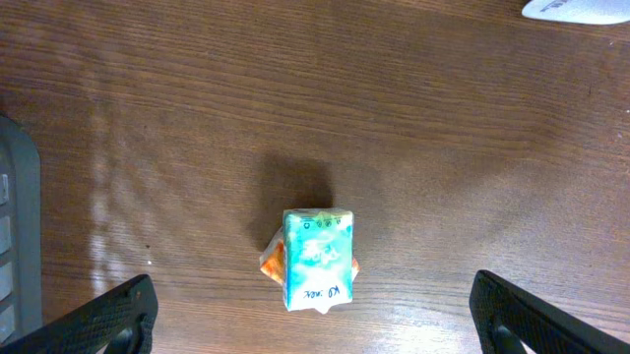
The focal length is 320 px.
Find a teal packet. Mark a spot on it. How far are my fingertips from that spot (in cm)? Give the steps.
Where the fingertips would meet: at (312, 290), depth: about 9.5 cm
Teal packet: at (318, 227), depth: about 23.7 cm
Forward = object depth - fingertip depth = 23.7 - 9.5 = 14.2 cm
Right of the fingertips: about 0.3 cm
Down from the fingertips: about 0.3 cm
Distance = sqrt(forward^2 + right^2 + down^2) = sqrt(14.2^2 + 0.3^2 + 0.3^2) = 14.2 cm
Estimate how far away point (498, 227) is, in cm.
29.7
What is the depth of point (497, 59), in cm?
26.0
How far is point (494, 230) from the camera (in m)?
0.297
